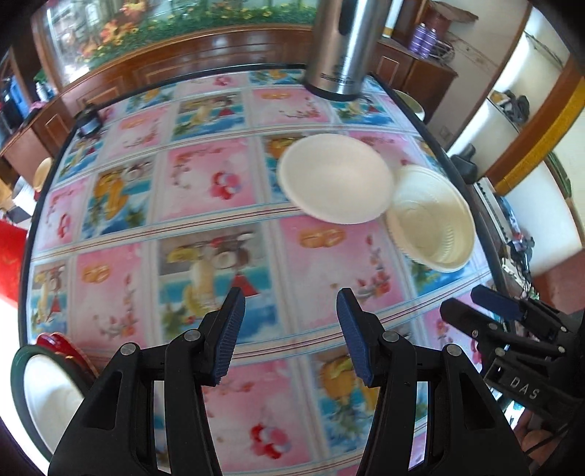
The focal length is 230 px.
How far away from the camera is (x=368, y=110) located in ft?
1.238

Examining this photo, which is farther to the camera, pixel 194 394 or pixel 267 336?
pixel 267 336

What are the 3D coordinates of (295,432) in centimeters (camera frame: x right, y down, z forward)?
(0.6, 19.0, 16.1)

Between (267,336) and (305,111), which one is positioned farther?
(305,111)

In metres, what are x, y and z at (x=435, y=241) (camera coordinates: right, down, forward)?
(0.198, 0.002, 0.263)

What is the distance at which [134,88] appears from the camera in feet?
2.485

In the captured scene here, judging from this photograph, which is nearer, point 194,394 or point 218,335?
point 194,394

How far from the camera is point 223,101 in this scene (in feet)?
1.137

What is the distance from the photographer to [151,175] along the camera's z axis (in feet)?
0.873

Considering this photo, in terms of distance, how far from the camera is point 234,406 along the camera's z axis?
0.553ft

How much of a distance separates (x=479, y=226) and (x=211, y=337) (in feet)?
1.354

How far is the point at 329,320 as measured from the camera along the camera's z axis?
214 millimetres

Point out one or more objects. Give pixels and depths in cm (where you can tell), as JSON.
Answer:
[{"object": "small dark jar", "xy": [89, 121]}, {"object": "tabletop", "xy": [205, 191], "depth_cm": 26.2}, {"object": "cream ribbed bowl", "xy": [431, 219], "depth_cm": 27.5}, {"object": "tall steel thermos", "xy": [343, 48], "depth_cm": 27.7}, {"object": "white plate", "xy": [335, 178], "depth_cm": 27.8}]

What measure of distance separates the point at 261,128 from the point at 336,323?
292 mm

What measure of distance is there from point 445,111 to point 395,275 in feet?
5.153

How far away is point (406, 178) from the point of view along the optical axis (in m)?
0.252

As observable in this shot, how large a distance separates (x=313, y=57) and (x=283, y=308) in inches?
16.45

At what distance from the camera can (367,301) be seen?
22.5cm
